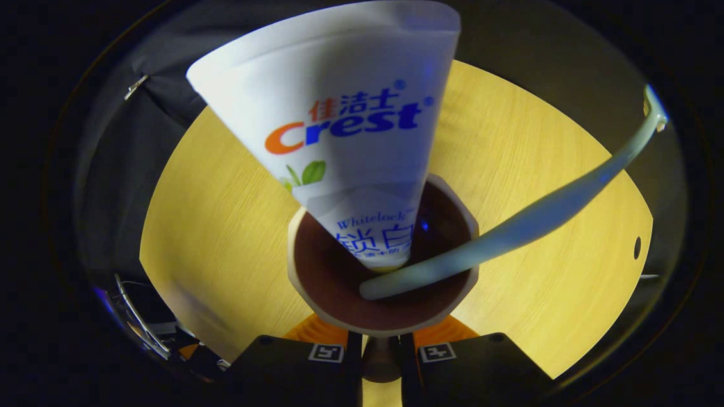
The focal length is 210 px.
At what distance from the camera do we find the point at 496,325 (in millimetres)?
170

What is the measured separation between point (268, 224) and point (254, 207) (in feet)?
0.127

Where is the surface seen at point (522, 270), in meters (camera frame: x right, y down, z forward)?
(0.189, 0.093, 0.180)

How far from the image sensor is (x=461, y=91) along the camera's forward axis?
0.247 meters

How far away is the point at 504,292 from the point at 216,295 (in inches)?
16.43

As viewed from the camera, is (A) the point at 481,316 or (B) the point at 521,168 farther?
(B) the point at 521,168

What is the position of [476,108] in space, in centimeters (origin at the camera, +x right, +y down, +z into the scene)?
(16.2, -15.6, 23.7)

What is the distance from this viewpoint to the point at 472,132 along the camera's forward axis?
23.0cm

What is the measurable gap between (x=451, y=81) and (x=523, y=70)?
4.99 inches

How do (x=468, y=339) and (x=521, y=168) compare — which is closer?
(x=468, y=339)

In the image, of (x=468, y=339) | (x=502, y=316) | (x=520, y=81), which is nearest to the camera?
(x=468, y=339)

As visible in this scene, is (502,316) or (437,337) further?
(502,316)

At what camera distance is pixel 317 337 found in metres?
0.079

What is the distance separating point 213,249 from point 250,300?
0.114 metres

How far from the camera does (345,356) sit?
65mm

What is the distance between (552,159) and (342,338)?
34.2cm

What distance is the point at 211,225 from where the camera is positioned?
27.5 centimetres

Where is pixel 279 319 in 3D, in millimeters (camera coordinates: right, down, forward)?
(-113, 176, 222)

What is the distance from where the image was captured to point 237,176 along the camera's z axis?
28.2 centimetres

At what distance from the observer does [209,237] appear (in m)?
0.272

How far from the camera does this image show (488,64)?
0.215 meters

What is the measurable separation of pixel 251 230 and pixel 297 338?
219 mm

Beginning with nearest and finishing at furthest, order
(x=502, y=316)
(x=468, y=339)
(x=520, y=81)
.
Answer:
(x=468, y=339)
(x=502, y=316)
(x=520, y=81)
